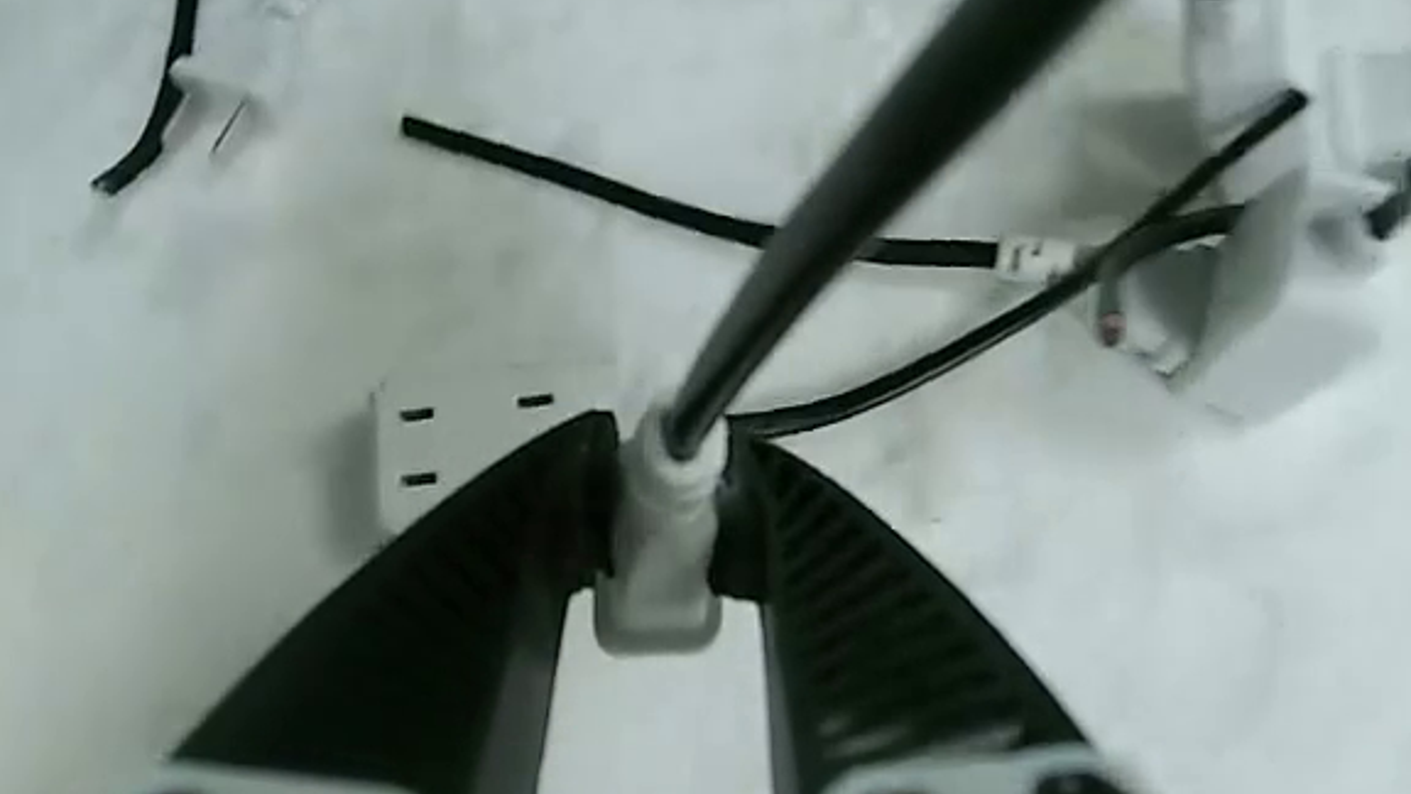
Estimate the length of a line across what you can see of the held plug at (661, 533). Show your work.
Real span ~ 1.2 cm
Endpoints: (613, 531), (716, 536)
Span in pixels = sqrt((716 - 613)**2 + (536 - 531)**2) = 103 px
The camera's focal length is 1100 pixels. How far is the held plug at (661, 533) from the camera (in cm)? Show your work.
Depth = focal length * real span / span in pixels = 1100 * 1.2 / 103 = 12.8 cm
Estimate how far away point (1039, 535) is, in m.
0.208
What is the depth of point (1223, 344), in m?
0.196
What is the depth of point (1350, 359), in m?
0.182
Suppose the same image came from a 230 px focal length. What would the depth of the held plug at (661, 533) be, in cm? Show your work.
Depth = focal length * real span / span in pixels = 230 * 1.2 / 103 = 2.7 cm
